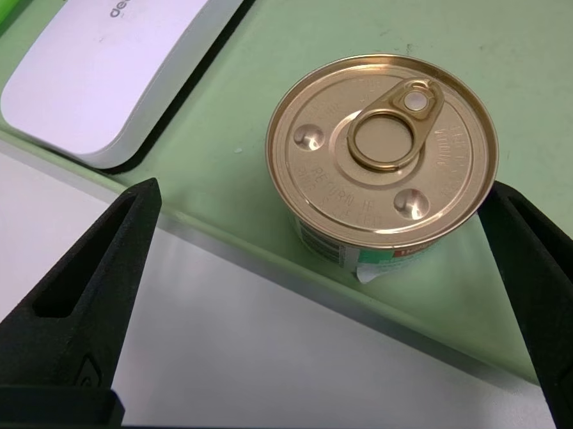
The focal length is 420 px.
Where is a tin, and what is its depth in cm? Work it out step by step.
Location: (381, 152)
Opposite edges: (294, 215), (468, 88)
Apparent size = sqrt((468 - 294)**2 + (215 - 88)**2) = 215 px
True size ~ 6.2 cm
Depth = focal length * true size / apparent size = 420 * 6.2 / 215 = 12.1 cm
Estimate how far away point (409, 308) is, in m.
0.14
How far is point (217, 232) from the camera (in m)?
0.15
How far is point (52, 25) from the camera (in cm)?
16.7
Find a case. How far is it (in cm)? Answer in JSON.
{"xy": [117, 60], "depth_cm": 15.4}
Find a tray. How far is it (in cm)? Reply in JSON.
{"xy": [571, 73], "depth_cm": 16.5}
